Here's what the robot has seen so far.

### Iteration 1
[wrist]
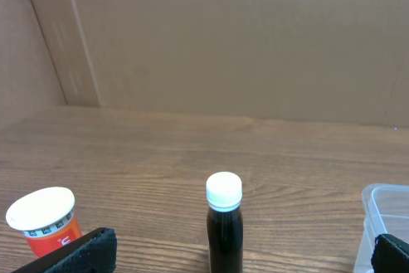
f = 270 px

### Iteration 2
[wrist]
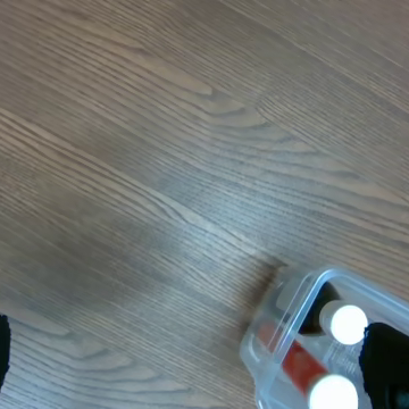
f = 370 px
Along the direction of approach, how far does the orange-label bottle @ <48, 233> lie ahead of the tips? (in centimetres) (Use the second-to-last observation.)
6.0 centimetres.

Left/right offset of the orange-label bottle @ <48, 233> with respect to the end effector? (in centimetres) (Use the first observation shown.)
Left: 12.6 centimetres.

